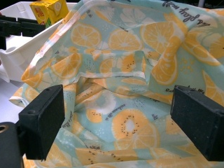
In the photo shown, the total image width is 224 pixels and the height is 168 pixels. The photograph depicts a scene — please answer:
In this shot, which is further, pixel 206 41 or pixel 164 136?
pixel 164 136

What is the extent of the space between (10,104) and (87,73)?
0.505ft

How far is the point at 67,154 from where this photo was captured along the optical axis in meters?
0.128

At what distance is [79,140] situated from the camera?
137 millimetres

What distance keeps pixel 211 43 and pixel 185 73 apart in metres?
0.027

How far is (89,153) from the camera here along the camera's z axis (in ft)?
0.389

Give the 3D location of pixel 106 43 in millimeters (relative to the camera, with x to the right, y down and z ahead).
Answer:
(-9, -63, 237)

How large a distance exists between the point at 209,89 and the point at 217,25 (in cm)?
4.2

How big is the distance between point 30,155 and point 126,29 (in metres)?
0.174

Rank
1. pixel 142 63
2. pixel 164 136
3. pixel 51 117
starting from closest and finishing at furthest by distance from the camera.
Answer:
pixel 51 117 → pixel 164 136 → pixel 142 63

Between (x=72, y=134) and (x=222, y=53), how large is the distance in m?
0.138

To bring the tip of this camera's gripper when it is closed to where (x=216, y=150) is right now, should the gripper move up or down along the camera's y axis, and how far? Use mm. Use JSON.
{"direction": "down", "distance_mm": 23}

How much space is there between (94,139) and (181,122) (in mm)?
110

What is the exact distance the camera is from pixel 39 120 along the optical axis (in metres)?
0.065

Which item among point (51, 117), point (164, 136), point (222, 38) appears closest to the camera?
point (51, 117)

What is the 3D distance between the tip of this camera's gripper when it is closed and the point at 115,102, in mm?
104

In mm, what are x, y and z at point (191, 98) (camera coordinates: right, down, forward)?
(41, 7, 81)

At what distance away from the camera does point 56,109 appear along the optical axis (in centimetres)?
8.6

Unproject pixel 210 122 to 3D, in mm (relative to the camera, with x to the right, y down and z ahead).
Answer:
(44, 17, 70)

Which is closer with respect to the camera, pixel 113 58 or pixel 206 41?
pixel 206 41

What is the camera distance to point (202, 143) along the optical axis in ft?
0.248

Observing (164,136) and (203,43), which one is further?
(164,136)

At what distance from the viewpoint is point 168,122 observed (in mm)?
162

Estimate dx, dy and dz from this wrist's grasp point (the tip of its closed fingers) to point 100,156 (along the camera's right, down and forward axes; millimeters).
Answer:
(-12, 50, 5)

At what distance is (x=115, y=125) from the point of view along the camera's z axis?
19.5cm

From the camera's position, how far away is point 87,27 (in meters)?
0.214

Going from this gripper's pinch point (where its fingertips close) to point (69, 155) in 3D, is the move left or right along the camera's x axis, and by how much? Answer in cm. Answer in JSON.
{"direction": "left", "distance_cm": 3.9}
